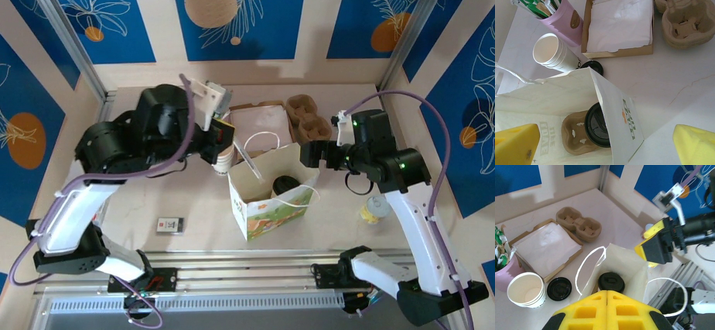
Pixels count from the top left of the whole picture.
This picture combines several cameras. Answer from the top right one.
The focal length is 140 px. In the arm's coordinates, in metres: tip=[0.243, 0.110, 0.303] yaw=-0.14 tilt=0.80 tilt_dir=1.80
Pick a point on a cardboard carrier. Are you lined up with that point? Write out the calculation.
Cardboard carrier: at (573, 135)
Going straight down, the gripper lands at: (643, 122)
Offset right in the picture ~ -0.193 m
Offset up in the picture ~ -0.038 m
Picture right, in the arm's axes = (cos(yaw), sin(yaw)) = (cos(-0.14), sin(-0.14)) = (0.990, -0.140)
Picture up, in the arm's axes = (-sin(yaw), cos(yaw)) = (0.140, 0.990)
Move = offset right * picture right + offset up * picture up = -0.193 * (0.990, -0.140) + (-0.038) * (0.140, 0.990) = (-0.196, -0.011) m
Goal = tip + move = (0.243, 0.110) + (-0.196, -0.011) = (0.047, 0.099) m
Distance to move = sqrt((-0.196)**2 + (-0.011)**2) = 0.196 m
Lined up (within 0.02 m)? 0.196 >= 0.02, so no
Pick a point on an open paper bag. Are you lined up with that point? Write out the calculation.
Open paper bag: at (556, 94)
Going straight down, the gripper lands at: (643, 122)
Offset right in the picture ~ -0.126 m
Offset up in the picture ~ 0.049 m
Picture right, in the arm's axes = (cos(yaw), sin(yaw)) = (cos(-0.14), sin(-0.14)) = (0.990, -0.140)
Picture up, in the arm's axes = (-sin(yaw), cos(yaw)) = (0.140, 0.990)
Move = offset right * picture right + offset up * picture up = -0.126 * (0.990, -0.140) + 0.049 * (0.140, 0.990) = (-0.118, 0.066) m
Goal = tip + move = (0.243, 0.110) + (-0.118, 0.066) = (0.125, 0.176) m
Distance to move = sqrt((-0.118)**2 + 0.066**2) = 0.135 m
Lined up (within 0.02 m)? 0.135 >= 0.02, so no
